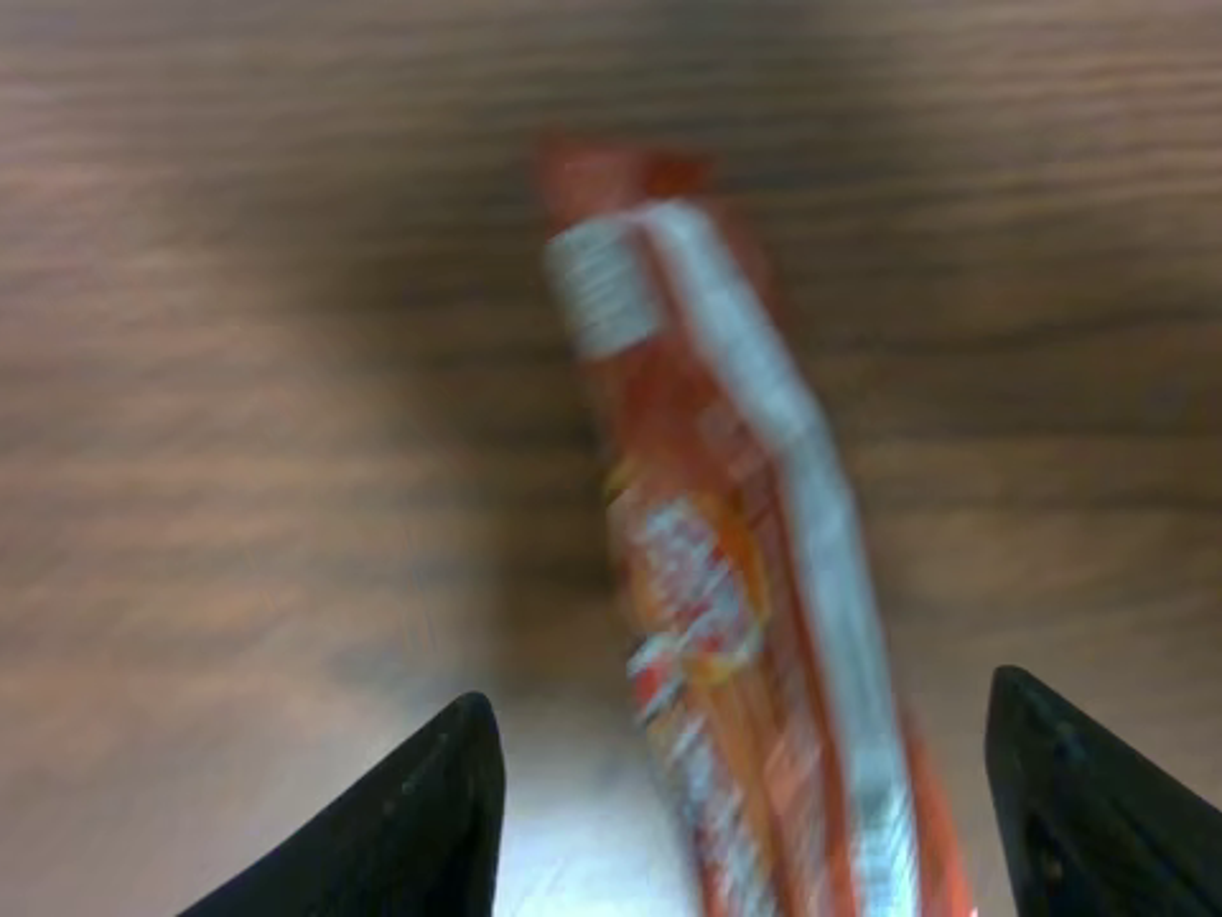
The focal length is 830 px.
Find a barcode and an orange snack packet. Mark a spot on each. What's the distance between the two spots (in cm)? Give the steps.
Barcode: at (594, 268), depth ~ 16.4 cm
Orange snack packet: at (782, 742), depth ~ 15.2 cm
Gap in the image plane ~ 9.7 cm
Depth gap = 16.4 - 15.2 = 1.2 cm
Total distance = sqrt(gap in the image plane**2 + depth gap**2) = sqrt(9.7**2 + 1.2**2) = 9.8 cm
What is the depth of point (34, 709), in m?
0.145
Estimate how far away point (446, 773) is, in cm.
7.4
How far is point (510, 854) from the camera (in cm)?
14.9
